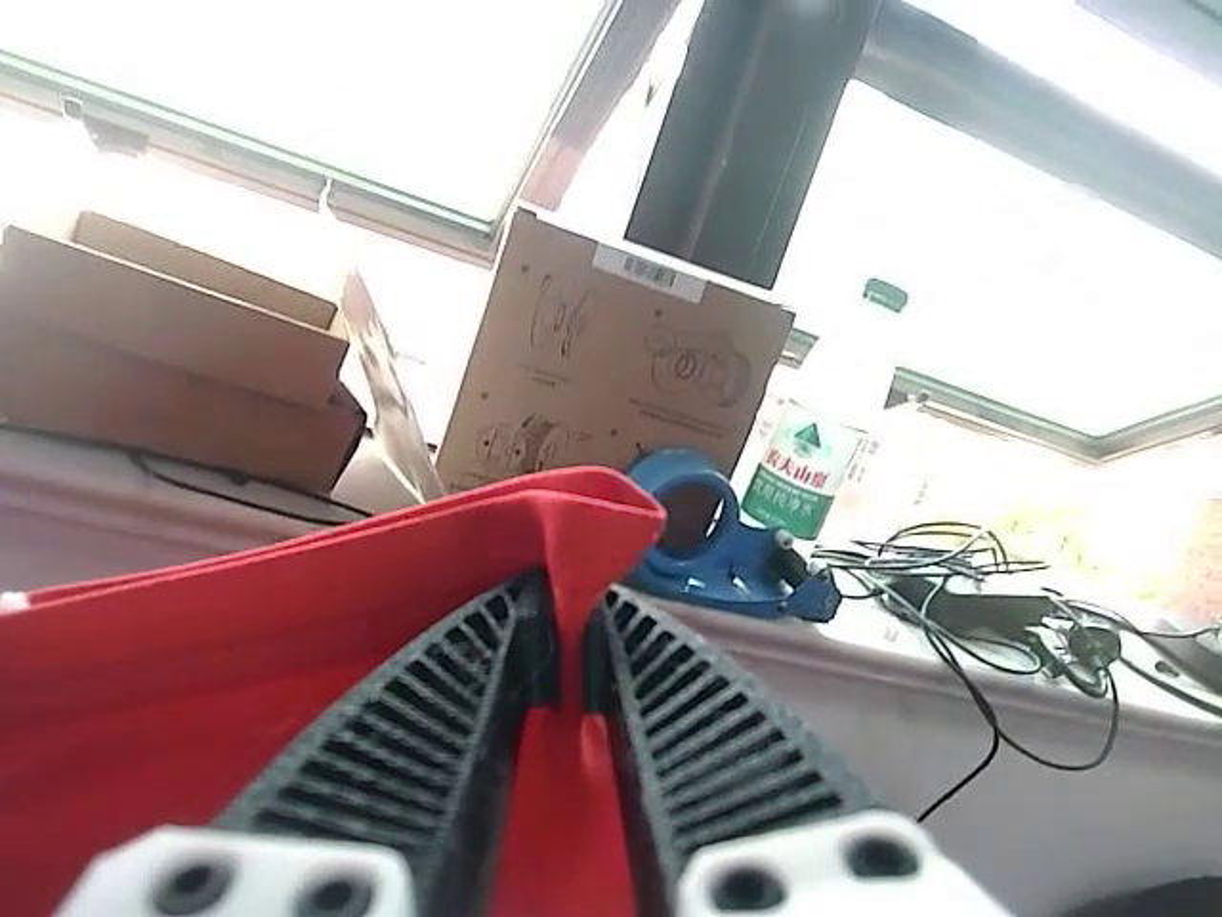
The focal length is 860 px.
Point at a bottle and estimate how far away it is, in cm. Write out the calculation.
Location: (812, 449)
Edge pixels: (794, 388), (870, 426)
Size in pixels = sqrt((870 - 794)^2 + (426 - 388)^2) = 85 px
True size ≈ 5.7 cm
Distance from the camera = focal length * true size / size in pixels = 860 * 5.7 / 85 = 57.7 cm
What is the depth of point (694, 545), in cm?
53.9
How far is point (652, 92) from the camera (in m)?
0.685
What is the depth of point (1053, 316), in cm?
100.4
